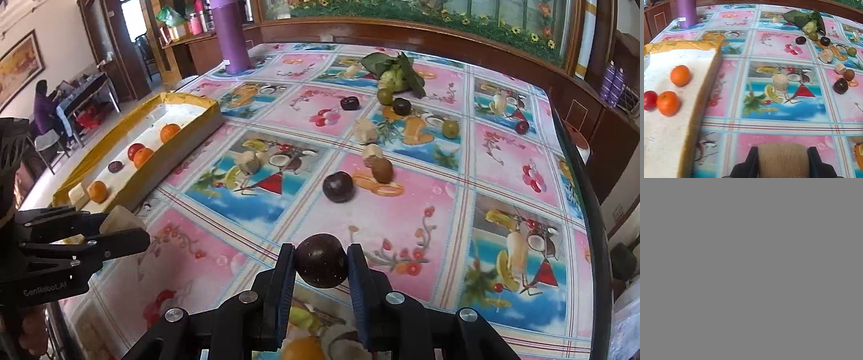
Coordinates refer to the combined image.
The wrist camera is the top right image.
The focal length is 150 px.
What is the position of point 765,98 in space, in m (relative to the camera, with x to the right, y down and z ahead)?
(0.018, 0.014, 0.226)

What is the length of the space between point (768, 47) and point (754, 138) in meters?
0.217

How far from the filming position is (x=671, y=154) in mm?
160

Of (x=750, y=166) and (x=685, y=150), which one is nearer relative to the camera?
(x=750, y=166)

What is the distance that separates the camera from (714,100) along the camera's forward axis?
22.3 cm

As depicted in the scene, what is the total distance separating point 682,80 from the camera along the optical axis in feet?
0.760

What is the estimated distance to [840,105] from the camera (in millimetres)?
217

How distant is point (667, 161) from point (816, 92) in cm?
23.9

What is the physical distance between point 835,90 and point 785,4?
1.132 m

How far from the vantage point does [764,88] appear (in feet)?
0.791

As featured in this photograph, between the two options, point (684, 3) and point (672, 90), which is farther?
point (684, 3)

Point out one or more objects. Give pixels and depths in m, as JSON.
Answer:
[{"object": "tabletop", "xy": [785, 119], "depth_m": 0.200}, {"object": "long white tray", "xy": [659, 139], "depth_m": 0.174}, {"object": "tan block", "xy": [784, 163], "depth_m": 0.088}]

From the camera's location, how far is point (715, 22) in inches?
17.58

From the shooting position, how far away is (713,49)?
279 mm

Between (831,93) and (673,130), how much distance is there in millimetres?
251

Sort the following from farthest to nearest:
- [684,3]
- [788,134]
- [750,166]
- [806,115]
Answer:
[684,3] → [806,115] → [788,134] → [750,166]

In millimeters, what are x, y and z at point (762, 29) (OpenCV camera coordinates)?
(19, -162, 401)

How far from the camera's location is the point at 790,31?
0.408 metres
